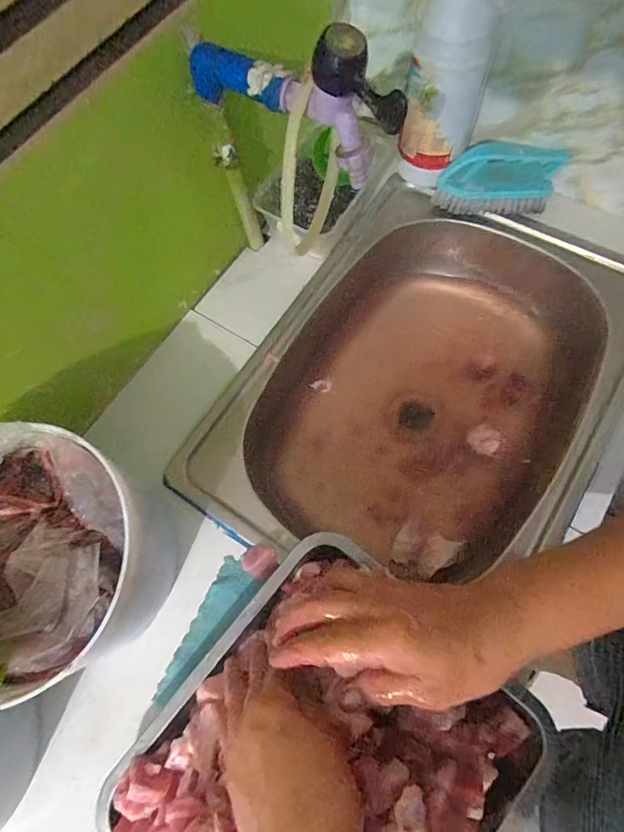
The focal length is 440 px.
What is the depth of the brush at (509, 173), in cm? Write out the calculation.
Edge pixels: (438, 177), (553, 180)
True span parallel to the image plane ≈ 14.2 cm
Span in pixels = √((553 - 438)² + (180 - 177)²) = 115 px
Depth = focal length · true span / span in pixels = 440 · 14.2 / 115 = 54.3 cm
